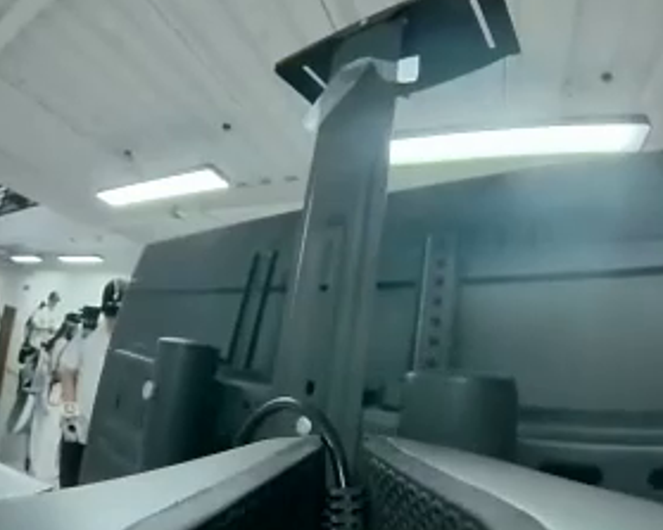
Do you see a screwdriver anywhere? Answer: No.
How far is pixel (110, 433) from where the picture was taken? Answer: 38.1 cm.
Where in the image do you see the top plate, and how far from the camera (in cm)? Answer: (400, 32), 29.3 cm
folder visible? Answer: No.
